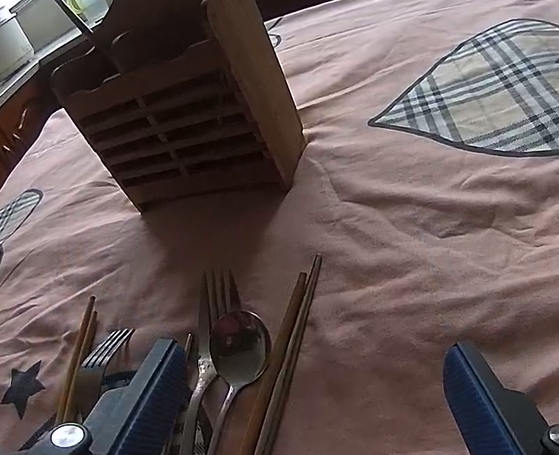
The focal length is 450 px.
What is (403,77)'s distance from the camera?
0.362 m

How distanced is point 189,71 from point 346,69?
196 millimetres

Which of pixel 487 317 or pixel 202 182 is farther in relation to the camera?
pixel 202 182

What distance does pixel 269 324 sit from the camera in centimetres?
22.8

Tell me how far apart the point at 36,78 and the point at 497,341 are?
174.2 cm

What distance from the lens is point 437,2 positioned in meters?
0.469

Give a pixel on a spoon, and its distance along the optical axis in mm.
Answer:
(239, 348), 208 mm

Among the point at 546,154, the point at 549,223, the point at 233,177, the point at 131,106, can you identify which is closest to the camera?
the point at 549,223

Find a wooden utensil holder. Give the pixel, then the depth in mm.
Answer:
(187, 122), 289 mm

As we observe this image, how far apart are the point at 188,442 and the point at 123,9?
298 mm

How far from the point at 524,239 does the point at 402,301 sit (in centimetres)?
6.9

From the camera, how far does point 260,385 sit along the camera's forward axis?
20.3cm

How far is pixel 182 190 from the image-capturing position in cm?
34.0

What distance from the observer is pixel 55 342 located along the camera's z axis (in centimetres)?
28.5

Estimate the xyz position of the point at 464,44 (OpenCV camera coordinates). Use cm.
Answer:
(16.7, -16.9, 36.3)

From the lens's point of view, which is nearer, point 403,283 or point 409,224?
point 403,283

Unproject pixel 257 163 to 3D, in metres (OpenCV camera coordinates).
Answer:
(-0.015, -0.043, 0.300)

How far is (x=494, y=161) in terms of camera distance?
245 millimetres

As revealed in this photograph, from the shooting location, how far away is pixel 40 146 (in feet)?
2.144
